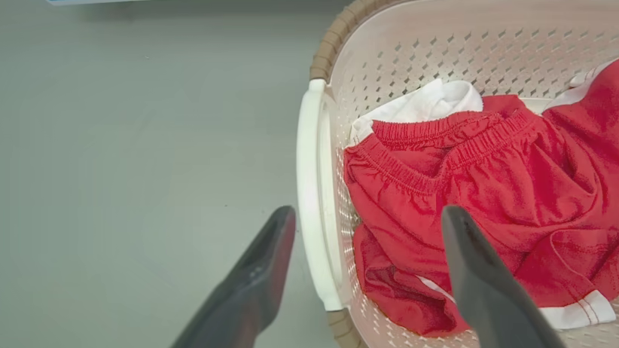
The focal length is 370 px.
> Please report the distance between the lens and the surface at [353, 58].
21.3 centimeters.
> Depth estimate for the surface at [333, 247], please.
17.2 centimeters.
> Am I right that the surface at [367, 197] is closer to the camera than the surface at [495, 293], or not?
No.
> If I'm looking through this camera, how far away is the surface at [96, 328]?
31.2 centimeters.
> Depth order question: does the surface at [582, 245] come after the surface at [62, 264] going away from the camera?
No.
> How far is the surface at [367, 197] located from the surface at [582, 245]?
15.8 centimeters.
